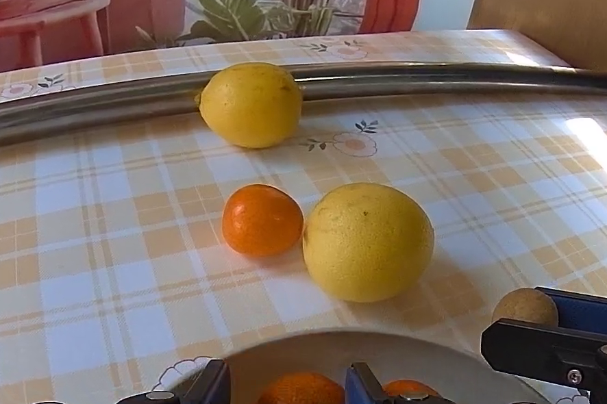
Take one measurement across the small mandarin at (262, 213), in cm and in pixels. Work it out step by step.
Actual size ≈ 3.6 cm
Edge pixels: (262, 183), (262, 257)
Size in the image = 257 - 183 = 74 px
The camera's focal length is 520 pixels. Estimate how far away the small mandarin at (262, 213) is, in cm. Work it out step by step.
Depth = focal length * actual size / size in the image = 520 * 3.6 / 74 = 25.3 cm
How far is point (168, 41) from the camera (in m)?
0.720
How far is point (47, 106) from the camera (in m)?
0.298
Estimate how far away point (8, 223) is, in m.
0.255
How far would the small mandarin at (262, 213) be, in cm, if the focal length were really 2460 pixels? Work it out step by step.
Depth = focal length * actual size / size in the image = 2460 * 3.6 / 74 = 119.7 cm
